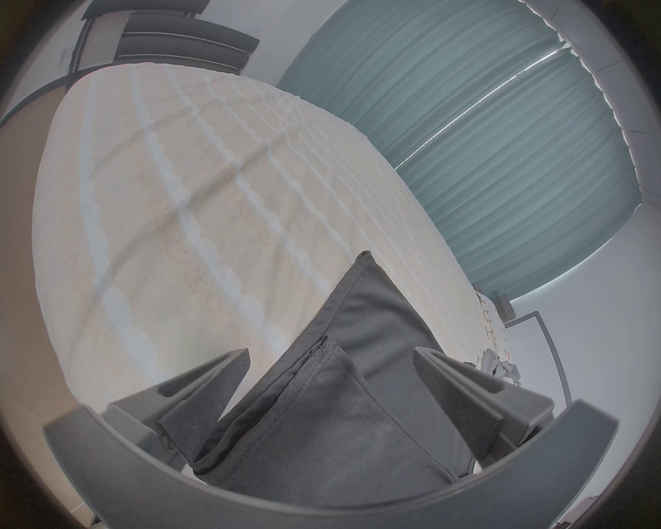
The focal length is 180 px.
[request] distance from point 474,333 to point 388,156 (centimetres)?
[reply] 139.8 centimetres
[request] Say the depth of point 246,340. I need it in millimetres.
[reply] 115 millimetres
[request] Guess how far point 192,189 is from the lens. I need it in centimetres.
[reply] 13.1 centimetres
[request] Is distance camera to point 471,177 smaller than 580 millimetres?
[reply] no
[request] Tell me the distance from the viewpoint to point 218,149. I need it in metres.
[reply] 0.169 metres
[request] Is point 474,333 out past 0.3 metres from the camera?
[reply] yes
